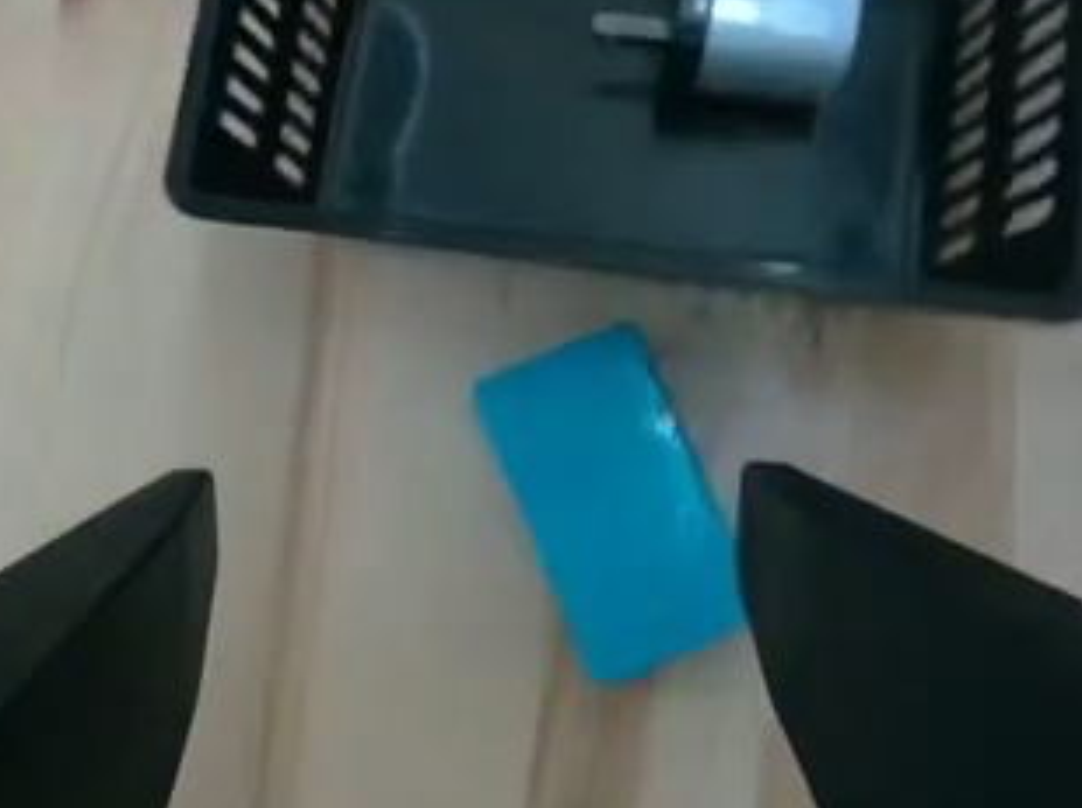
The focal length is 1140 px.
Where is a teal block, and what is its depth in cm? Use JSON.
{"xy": [611, 501], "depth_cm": 21.5}
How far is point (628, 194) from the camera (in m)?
0.240
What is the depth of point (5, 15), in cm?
27.6
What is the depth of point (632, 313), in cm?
23.8
